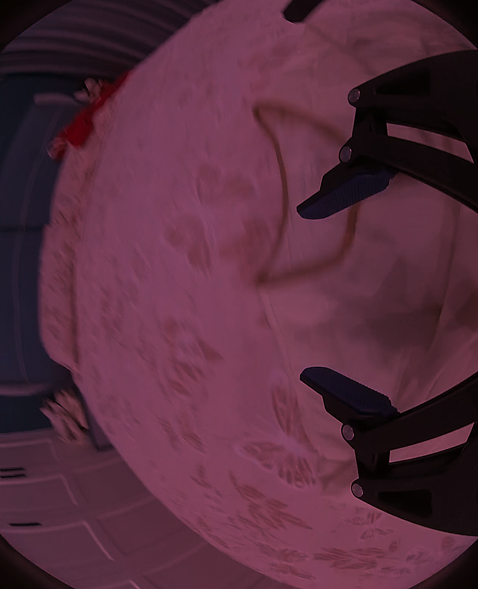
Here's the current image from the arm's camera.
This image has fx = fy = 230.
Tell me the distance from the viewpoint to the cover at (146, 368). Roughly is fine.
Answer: Depth: 35 cm.
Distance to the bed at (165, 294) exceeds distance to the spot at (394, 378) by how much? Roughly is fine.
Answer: by 18 cm
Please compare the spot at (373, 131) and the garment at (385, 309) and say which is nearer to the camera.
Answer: The spot at (373, 131) is nearer the lens.
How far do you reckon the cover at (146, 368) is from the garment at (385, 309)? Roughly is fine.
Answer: It comes to 36 cm.
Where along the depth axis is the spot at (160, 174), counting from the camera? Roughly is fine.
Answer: It's roughly 33 cm from the lens.
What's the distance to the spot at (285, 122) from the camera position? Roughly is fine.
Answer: Somewhere near 18 cm.
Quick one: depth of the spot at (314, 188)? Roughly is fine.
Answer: I'd say 17 cm.
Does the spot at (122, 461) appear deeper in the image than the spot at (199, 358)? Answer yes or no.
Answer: Yes
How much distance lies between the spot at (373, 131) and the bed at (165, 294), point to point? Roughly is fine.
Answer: I get 30 cm.
